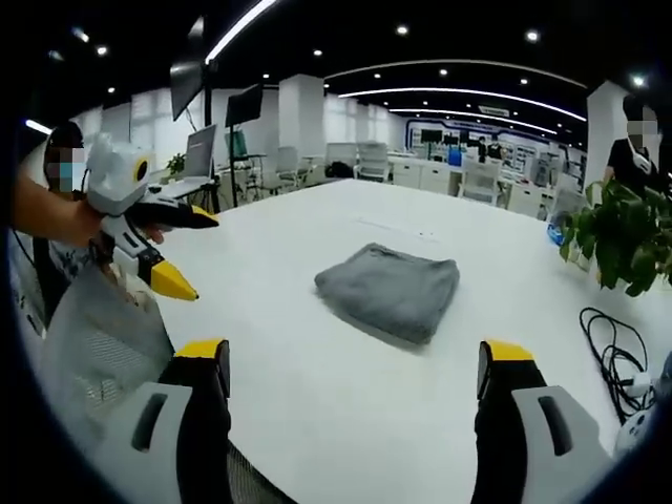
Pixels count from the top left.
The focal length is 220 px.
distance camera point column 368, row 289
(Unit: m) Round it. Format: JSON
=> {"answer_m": 0.32}
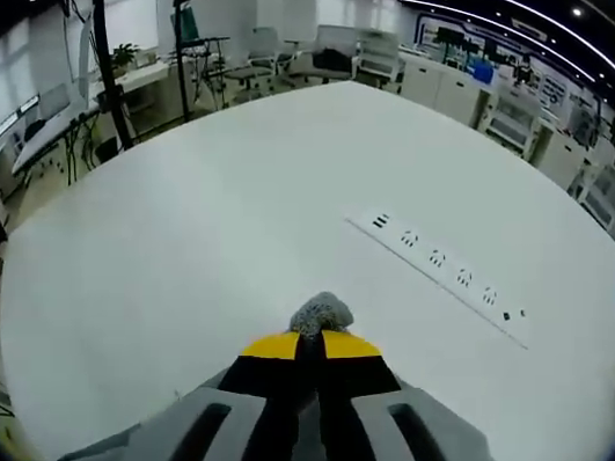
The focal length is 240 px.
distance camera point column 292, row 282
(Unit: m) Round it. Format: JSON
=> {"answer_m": 0.24}
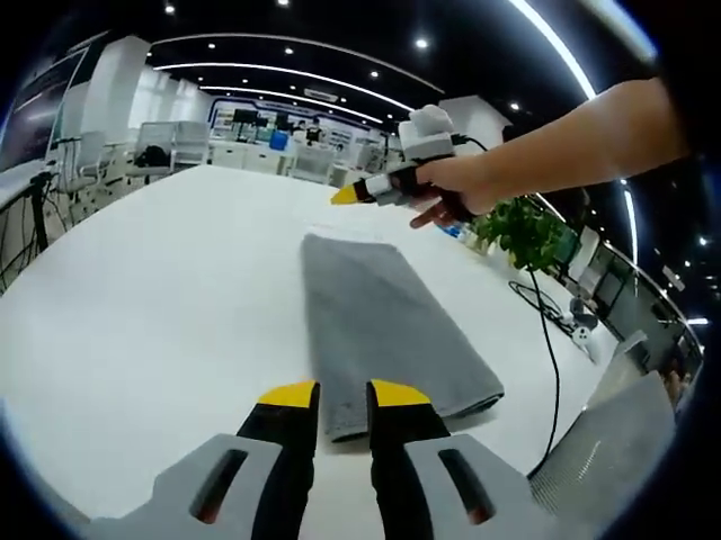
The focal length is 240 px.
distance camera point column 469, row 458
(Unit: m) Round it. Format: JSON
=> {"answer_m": 0.05}
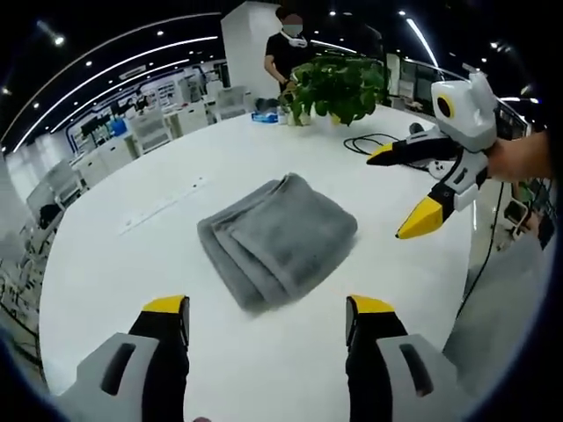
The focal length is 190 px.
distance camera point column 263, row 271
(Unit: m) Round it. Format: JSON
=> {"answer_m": 0.22}
